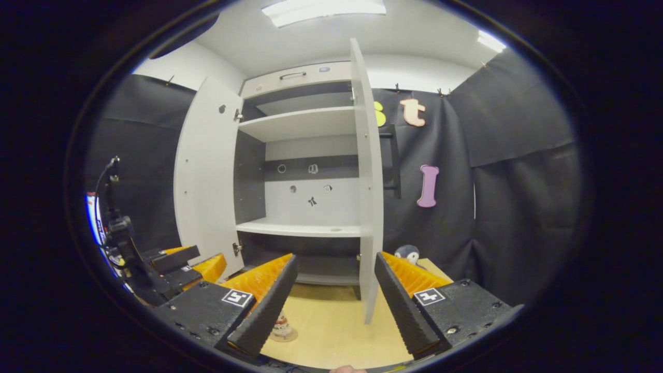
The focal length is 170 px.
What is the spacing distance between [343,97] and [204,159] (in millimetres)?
607

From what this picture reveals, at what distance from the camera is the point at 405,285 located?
89 millimetres

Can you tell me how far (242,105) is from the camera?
52.5 centimetres

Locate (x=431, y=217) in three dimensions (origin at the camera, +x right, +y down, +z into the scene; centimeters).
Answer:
(63.0, 19.1, 90.2)

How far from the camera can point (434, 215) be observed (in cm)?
89.9

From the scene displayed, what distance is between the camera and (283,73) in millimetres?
502

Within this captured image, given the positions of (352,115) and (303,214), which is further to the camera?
(303,214)

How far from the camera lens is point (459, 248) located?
0.853 meters

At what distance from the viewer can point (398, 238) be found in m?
0.939

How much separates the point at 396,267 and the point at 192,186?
0.506 meters

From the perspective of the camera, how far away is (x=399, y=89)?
94.7cm

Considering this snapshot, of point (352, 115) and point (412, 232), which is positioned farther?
point (412, 232)

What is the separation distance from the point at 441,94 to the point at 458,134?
0.421 metres

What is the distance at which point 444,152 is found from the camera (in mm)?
877

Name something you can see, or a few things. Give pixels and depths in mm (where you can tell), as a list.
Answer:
- bottle (282,325)
- penguin toy (409,253): 590 mm

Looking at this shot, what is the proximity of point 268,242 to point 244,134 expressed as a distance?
0.624 meters

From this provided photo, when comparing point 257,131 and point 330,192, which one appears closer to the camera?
point 257,131

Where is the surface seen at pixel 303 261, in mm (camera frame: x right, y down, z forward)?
(-123, 354, 660)
